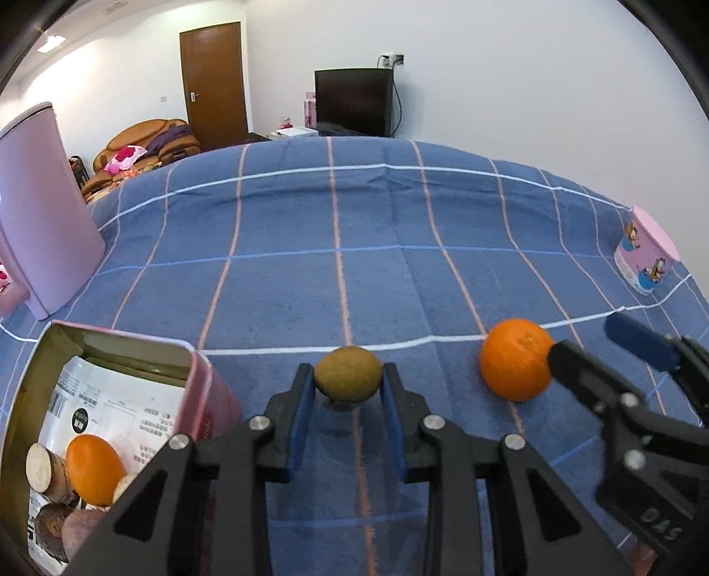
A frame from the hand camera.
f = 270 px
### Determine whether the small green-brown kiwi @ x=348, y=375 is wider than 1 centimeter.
yes

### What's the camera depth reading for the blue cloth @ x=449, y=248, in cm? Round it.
22

